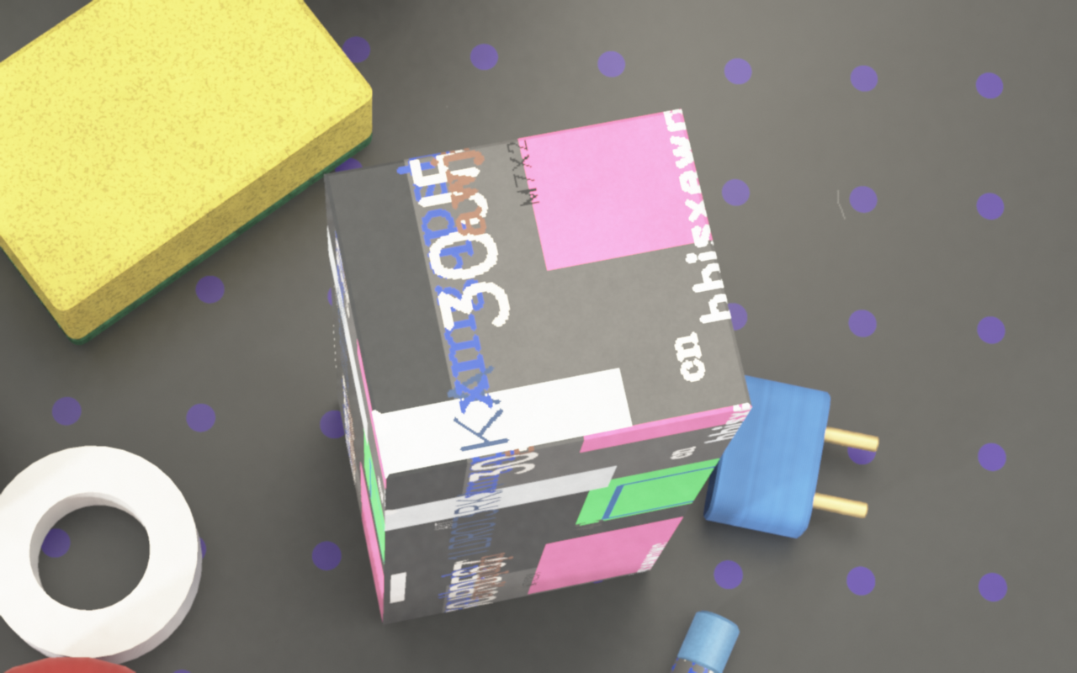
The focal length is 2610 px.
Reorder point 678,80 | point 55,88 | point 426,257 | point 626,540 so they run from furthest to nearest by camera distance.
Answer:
point 678,80
point 55,88
point 626,540
point 426,257

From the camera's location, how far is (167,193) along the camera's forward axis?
69.6cm

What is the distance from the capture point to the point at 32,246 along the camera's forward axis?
2.263 feet

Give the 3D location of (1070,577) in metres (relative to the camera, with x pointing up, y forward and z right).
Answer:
(-0.067, 0.726, 0.148)

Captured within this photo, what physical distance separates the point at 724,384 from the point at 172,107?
0.236 metres

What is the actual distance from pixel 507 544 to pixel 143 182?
152 mm

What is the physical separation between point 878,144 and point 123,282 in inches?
8.70

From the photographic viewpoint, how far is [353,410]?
2.029 ft

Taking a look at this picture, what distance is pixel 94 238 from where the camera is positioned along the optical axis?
691mm

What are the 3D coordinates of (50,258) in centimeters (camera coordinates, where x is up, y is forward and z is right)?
(2.1, 68.9, -12.9)

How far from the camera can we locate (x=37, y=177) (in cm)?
69.5

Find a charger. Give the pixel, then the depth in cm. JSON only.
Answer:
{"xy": [779, 462], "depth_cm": 70.6}

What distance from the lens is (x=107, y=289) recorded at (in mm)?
696

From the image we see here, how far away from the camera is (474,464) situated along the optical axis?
1.704 ft

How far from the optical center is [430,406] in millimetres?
518

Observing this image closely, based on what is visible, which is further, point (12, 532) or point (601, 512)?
point (12, 532)

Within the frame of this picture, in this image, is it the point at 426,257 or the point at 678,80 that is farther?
the point at 678,80

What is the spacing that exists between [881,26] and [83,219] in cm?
24.0
